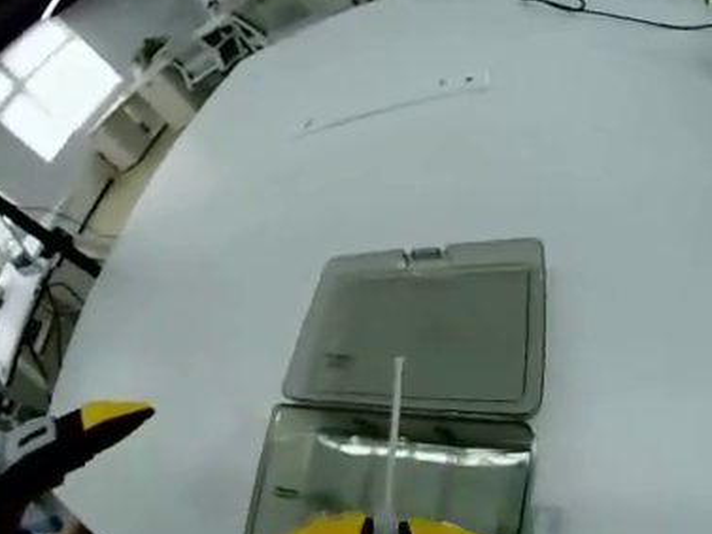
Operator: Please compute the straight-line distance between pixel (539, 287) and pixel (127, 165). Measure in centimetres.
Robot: approx. 495.3 cm
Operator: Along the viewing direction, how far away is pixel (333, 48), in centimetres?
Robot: approx. 74.1 cm
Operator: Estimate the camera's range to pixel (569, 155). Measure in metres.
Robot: approx. 0.304 m
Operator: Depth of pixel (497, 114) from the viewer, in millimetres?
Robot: approx. 378 mm
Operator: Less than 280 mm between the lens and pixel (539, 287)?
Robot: yes
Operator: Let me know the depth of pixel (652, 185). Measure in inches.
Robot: approx. 9.8 in
